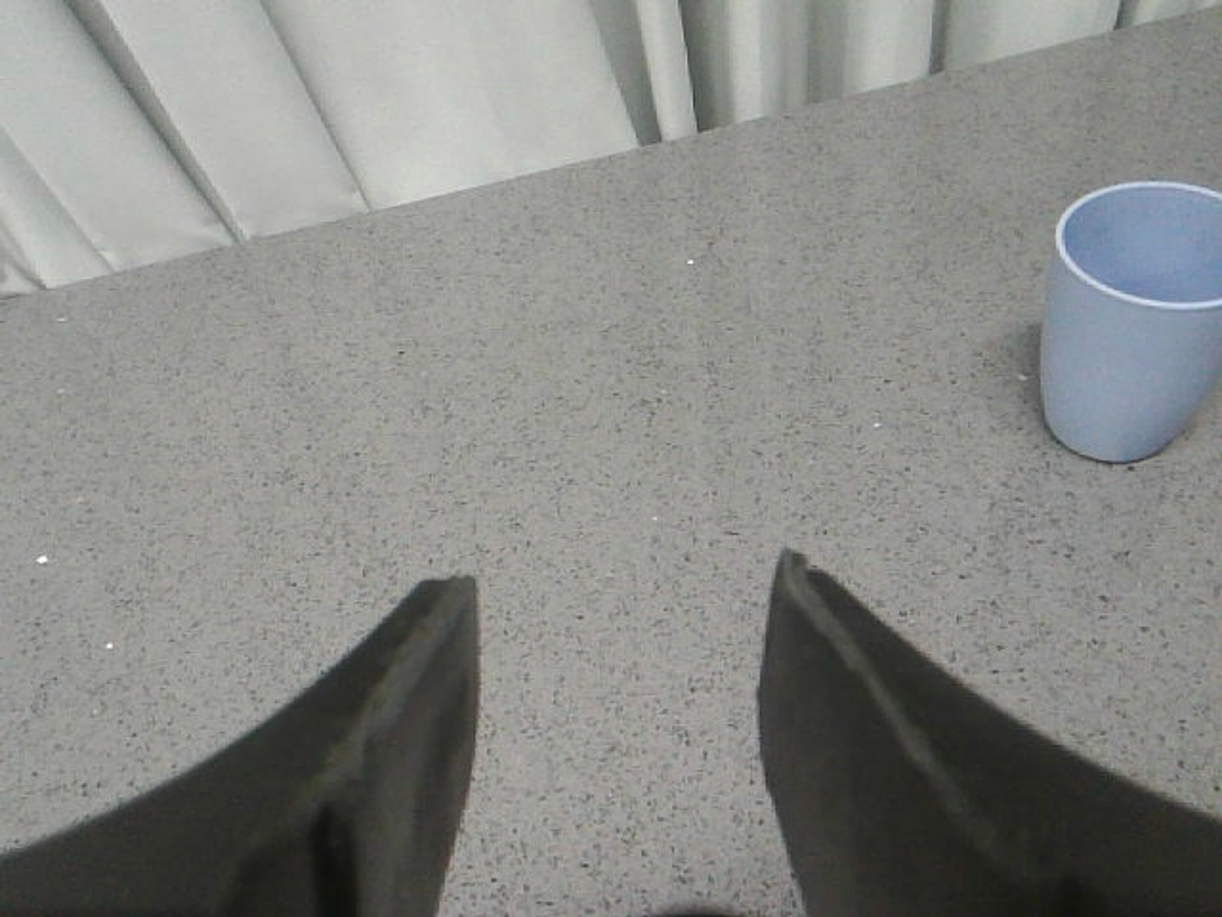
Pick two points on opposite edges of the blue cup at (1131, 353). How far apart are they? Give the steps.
Real size ≈ 11.9 cm
Endpoints: (1131, 184), (1131, 461)
Size in the image = 461 - 184 = 277 px
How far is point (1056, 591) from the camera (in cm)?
38.6
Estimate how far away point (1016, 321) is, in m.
0.49
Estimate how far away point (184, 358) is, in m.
0.58
